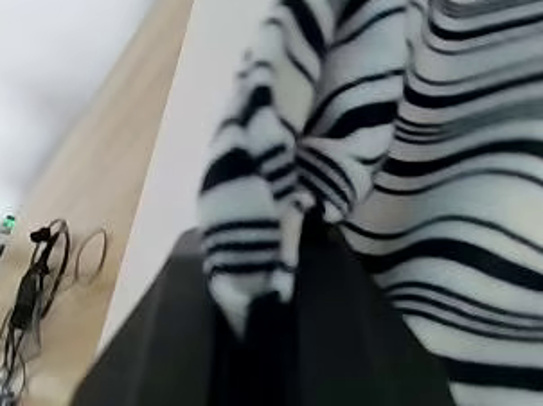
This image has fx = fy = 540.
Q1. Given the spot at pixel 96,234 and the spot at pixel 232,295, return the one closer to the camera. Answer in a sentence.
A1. Weighing the spot at pixel 96,234 against the spot at pixel 232,295 for camera distance, the nearer is the spot at pixel 232,295.

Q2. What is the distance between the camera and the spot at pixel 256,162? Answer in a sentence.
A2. From where the picture was taken, the spot at pixel 256,162 is about 7.2 centimetres away.

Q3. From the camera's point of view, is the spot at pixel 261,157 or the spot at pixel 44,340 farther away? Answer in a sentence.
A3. Between the spot at pixel 44,340 and the spot at pixel 261,157, the one lying at greater depth is the spot at pixel 44,340.

